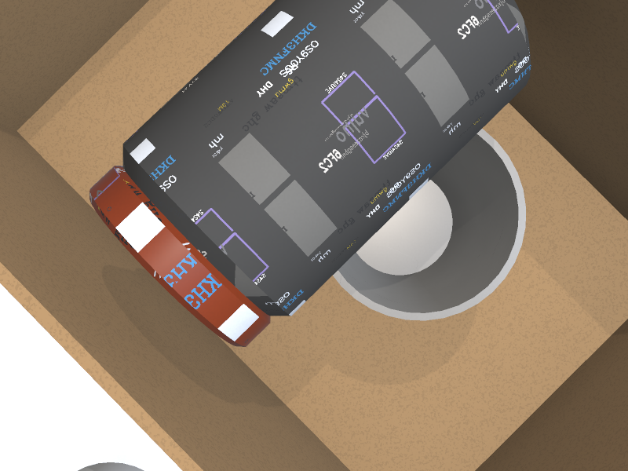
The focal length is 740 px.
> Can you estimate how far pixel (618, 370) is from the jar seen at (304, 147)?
0.207 meters
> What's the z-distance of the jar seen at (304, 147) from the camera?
0.217 meters
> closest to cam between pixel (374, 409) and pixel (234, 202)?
pixel (234, 202)
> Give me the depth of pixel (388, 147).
0.225 meters
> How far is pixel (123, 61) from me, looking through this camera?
0.387 meters
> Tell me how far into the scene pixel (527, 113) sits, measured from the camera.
0.374 meters
